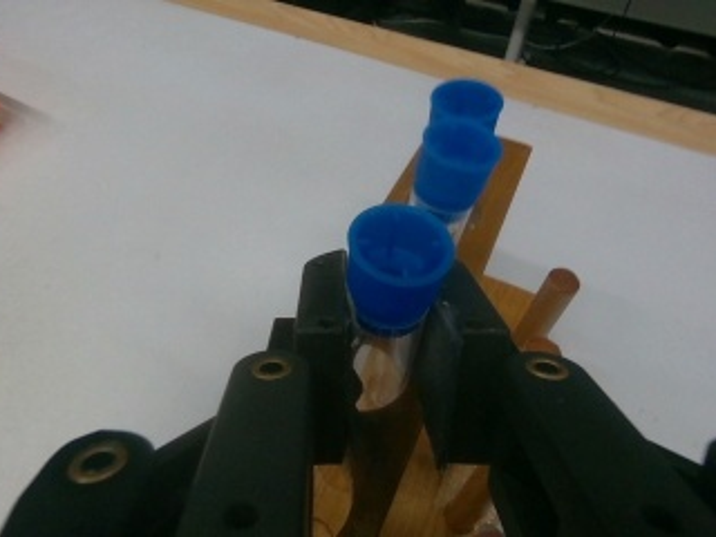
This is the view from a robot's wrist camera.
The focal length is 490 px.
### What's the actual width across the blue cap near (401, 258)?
1.5 cm

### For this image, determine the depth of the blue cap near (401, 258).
8.0 cm

